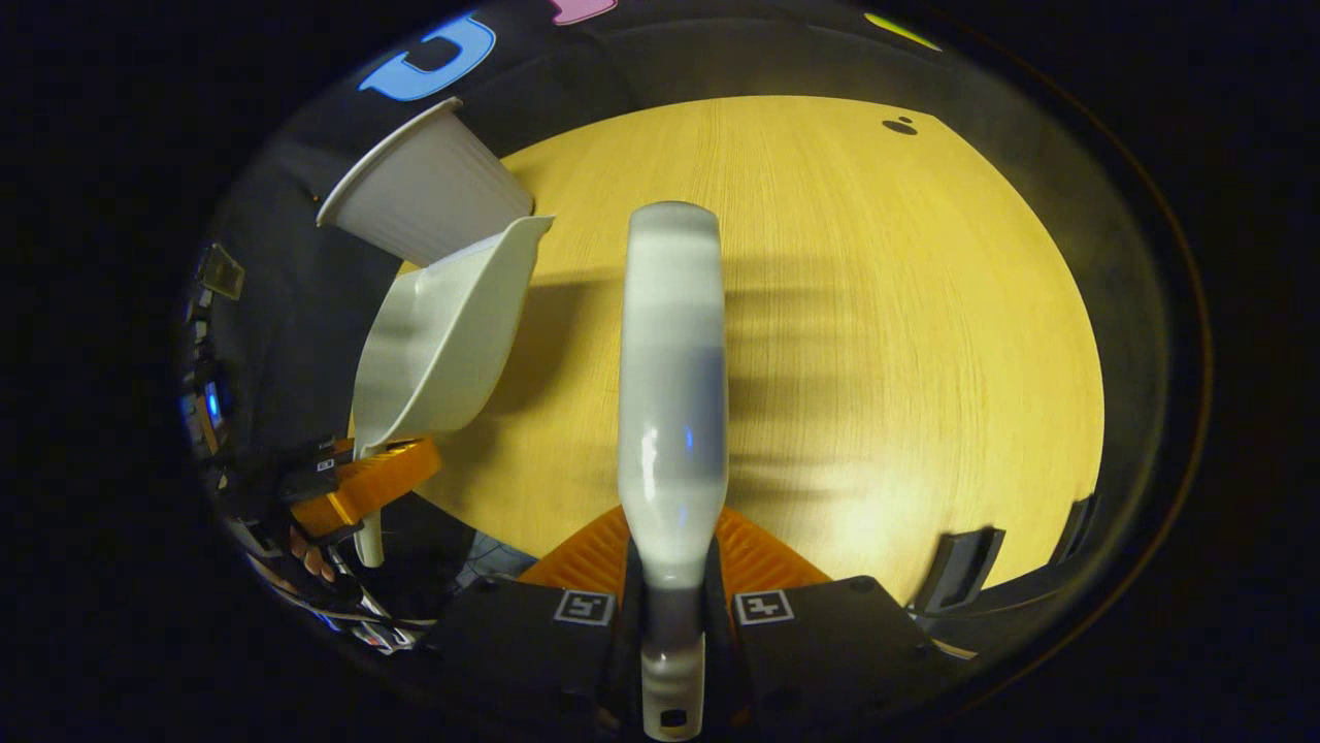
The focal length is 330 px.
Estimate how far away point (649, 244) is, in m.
0.110
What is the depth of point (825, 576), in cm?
7.7
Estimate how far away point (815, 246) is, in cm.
23.1
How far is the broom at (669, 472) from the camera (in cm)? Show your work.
True size ~ 3.4 cm
Edges: (617, 472), (726, 472)
Size in the image = 726 - 617 = 109 px
Depth = focal length * true size / size in the image = 330 * 3.4 / 109 = 10.3 cm
